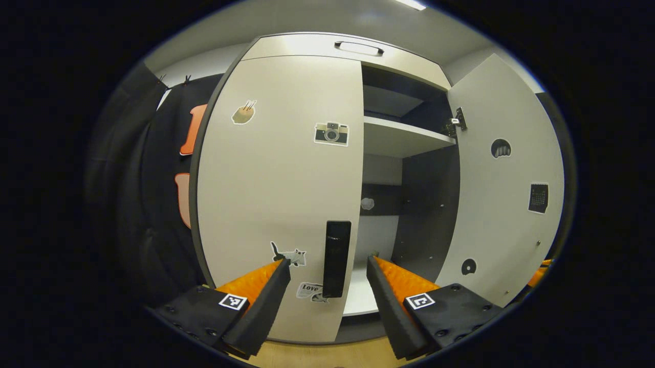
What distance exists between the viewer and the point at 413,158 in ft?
1.564

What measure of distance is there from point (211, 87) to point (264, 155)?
0.913m

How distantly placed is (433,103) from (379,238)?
0.542m

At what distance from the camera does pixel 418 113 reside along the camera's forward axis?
16.61 inches

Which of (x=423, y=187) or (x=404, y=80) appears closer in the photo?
(x=404, y=80)

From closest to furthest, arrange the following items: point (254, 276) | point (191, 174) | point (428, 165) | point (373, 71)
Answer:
1. point (254, 276)
2. point (191, 174)
3. point (373, 71)
4. point (428, 165)

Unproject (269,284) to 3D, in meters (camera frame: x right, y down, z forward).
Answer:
(-0.042, 0.081, 0.093)

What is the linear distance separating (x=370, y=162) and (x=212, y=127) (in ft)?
1.553

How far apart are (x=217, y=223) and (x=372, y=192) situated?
18.29 inches

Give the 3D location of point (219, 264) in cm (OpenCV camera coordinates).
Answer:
(-18.4, 15.3, 20.7)

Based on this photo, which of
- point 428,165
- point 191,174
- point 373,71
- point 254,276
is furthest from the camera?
point 428,165

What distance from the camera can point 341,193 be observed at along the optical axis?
0.755 feet

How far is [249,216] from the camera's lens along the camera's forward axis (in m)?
0.216

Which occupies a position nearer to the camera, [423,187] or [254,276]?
[254,276]

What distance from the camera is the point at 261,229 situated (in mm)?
218

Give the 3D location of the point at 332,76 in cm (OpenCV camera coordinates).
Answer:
(1.0, -22.9, 23.6)

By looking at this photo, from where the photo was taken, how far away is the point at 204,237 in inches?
8.05

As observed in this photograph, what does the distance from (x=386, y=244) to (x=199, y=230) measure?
577 millimetres

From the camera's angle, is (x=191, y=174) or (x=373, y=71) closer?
(x=191, y=174)

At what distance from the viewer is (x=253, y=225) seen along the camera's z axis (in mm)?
217

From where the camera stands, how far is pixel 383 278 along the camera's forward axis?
100 mm

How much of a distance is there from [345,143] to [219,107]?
0.234 metres

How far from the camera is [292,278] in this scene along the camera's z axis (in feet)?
0.727
